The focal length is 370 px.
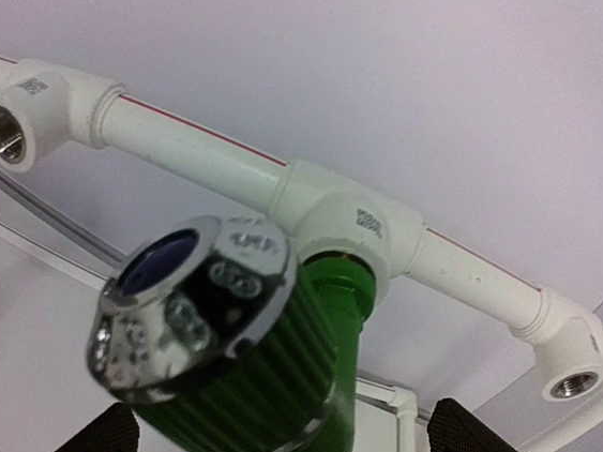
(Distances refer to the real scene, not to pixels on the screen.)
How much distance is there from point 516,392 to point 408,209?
0.524 metres

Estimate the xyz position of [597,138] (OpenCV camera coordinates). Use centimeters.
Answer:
(33.4, -10.1, 31.8)

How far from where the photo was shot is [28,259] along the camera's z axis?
1.565 ft

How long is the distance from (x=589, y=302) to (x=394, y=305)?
0.963 ft

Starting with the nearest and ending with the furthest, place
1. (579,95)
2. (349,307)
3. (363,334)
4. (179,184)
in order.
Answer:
(349,307) < (579,95) < (179,184) < (363,334)

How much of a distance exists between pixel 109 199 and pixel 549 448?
673 mm

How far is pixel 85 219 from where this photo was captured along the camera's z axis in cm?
58.5

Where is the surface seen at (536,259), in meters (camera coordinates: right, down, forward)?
(0.299, 0.040, 0.405)

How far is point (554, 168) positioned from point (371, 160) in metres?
0.217

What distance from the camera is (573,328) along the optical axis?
154 millimetres

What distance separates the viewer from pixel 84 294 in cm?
48.4

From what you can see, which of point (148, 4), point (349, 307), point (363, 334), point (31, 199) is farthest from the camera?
point (31, 199)

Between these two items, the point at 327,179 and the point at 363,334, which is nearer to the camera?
the point at 327,179

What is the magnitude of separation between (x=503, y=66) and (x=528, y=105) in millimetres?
49

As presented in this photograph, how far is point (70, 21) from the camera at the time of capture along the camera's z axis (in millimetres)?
416

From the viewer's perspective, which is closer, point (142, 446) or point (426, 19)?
point (426, 19)

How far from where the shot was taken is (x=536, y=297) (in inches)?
6.37

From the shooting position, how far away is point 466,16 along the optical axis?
309 millimetres

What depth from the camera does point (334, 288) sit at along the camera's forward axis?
0.380ft

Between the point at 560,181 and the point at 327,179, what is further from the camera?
the point at 560,181

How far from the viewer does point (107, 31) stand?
411 mm

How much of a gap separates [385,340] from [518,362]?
0.740 ft

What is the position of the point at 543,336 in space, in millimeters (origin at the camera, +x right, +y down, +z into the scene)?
(128, 57, 160)
